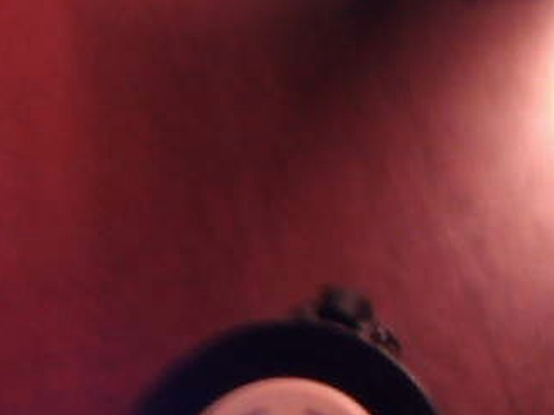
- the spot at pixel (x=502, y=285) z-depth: 193 mm
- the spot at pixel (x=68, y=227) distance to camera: 216 mm
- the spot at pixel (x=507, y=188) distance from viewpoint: 207 mm
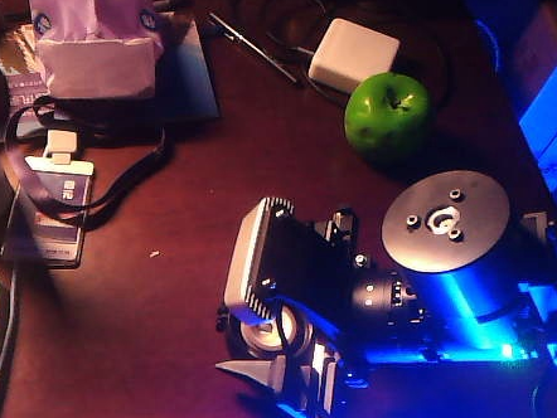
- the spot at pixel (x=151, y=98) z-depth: 560 mm
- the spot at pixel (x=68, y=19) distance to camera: 496 mm
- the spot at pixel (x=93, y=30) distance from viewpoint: 486 mm
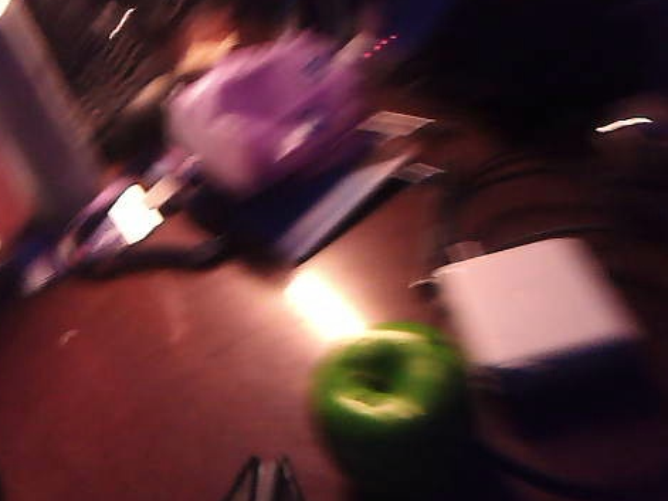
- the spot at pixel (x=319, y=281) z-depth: 446 mm
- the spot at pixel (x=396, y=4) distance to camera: 653 mm
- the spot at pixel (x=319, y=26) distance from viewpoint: 697 mm
